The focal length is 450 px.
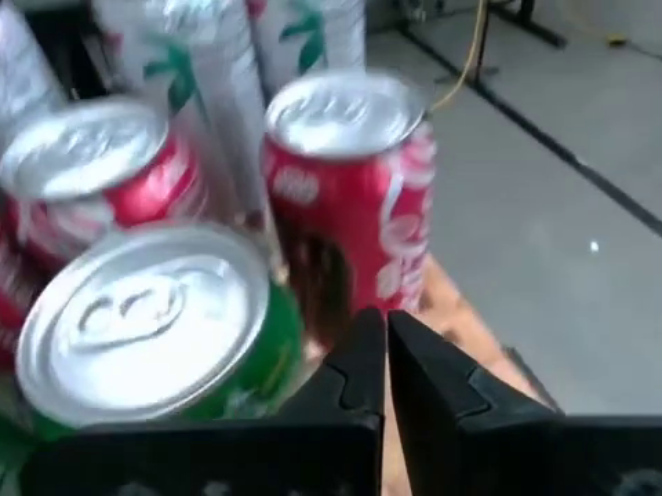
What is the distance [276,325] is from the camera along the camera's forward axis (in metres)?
0.113

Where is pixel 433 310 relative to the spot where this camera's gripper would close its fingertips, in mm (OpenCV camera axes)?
(40, 16, 132)

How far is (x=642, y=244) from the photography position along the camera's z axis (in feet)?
4.959

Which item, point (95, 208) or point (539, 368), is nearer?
point (95, 208)

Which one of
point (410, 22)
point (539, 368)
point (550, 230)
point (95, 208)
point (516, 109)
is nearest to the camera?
point (95, 208)

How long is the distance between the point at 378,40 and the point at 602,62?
1316 millimetres

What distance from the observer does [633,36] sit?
2.587 metres

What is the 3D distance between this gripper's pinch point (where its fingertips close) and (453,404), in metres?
0.048

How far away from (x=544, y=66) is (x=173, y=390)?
283.4 centimetres

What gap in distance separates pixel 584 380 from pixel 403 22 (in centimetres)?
256.9

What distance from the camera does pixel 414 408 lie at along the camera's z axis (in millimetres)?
78

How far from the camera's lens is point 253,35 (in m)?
0.195

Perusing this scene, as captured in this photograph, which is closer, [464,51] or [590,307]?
[590,307]

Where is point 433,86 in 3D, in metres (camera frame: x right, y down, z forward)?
(0.553, -0.870, 2.361)

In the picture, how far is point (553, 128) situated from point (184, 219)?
223.6 cm

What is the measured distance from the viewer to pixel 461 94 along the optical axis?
2.286 m

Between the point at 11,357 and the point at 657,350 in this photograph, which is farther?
the point at 657,350

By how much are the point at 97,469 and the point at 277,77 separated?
7.71 inches

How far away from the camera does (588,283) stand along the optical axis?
1.421m

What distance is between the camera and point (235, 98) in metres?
0.191

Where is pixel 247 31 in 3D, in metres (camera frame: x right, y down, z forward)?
(-0.035, -0.090, 0.186)

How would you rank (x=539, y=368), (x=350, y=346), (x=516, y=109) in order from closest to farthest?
1. (x=350, y=346)
2. (x=539, y=368)
3. (x=516, y=109)

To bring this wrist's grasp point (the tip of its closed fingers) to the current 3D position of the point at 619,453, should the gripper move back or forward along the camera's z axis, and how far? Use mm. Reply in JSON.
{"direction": "back", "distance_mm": 75}

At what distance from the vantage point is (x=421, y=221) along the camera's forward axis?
166 millimetres

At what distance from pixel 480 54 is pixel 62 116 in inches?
105.50

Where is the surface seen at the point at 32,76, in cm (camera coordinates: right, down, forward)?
(-10.8, -6.2, 16.6)

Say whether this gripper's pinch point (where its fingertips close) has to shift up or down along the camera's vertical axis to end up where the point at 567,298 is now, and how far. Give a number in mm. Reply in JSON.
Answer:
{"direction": "down", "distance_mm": 143}
